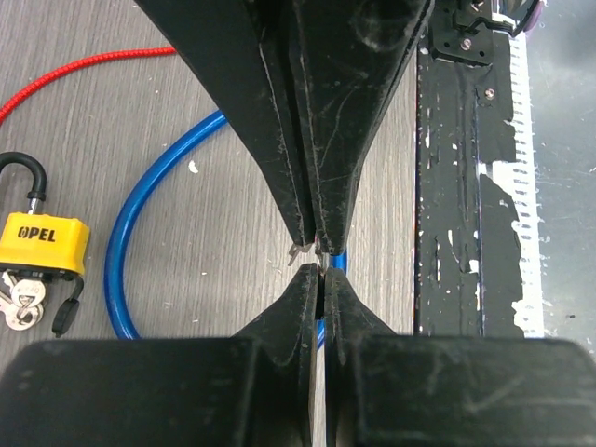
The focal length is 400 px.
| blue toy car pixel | no blue toy car in this image |
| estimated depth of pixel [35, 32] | 12.5 inches |
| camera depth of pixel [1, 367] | 10.6 inches |
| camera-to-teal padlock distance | no teal padlock in this image |
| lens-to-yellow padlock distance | 10.3 inches |
